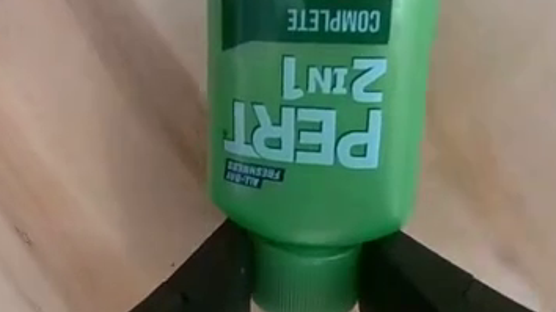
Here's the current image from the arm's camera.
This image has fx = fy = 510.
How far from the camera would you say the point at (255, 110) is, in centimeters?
Around 9.0cm
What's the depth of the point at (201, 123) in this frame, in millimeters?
Around 117mm
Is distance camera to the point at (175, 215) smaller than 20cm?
Yes
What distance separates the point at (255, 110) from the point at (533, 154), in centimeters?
Around 6.2cm
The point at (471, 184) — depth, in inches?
Around 4.4in
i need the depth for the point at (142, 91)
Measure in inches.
Around 4.7in
